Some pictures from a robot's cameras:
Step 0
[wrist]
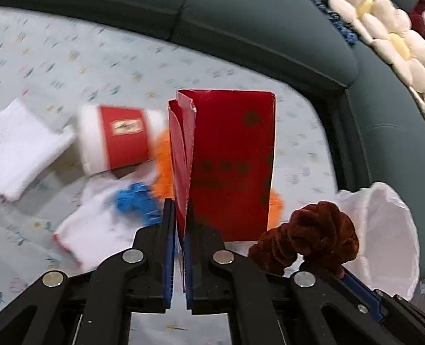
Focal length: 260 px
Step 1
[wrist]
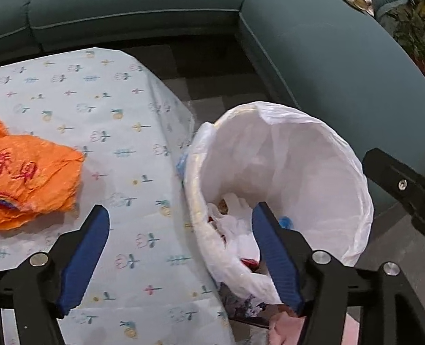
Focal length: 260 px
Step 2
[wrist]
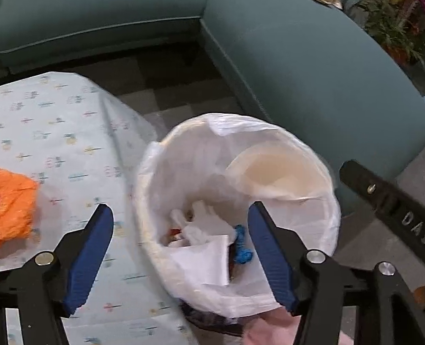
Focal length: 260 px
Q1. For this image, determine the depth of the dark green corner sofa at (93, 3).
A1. Looks like 0.564 metres.

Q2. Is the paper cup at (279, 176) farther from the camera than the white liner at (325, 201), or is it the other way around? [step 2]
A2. The paper cup sits farther back.

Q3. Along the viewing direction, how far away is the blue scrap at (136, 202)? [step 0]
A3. It's 0.233 metres away.

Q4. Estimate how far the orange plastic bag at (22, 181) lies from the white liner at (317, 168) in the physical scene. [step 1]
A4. Roughly 0.398 metres.

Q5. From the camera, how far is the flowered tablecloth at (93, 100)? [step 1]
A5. Estimated at 0.309 metres.

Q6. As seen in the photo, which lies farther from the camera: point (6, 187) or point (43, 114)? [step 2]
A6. I'd go with point (43, 114).

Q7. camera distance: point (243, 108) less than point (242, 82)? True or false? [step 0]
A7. true

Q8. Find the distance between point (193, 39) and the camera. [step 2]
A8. Around 0.859 metres.

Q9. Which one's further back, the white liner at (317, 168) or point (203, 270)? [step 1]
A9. Probably the white liner at (317, 168).

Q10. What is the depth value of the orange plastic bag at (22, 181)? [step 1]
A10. It's 0.208 metres away.

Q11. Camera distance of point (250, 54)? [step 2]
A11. The camera is 0.614 metres from point (250, 54).

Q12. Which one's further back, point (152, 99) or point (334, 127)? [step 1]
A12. Point (334, 127) is further away.

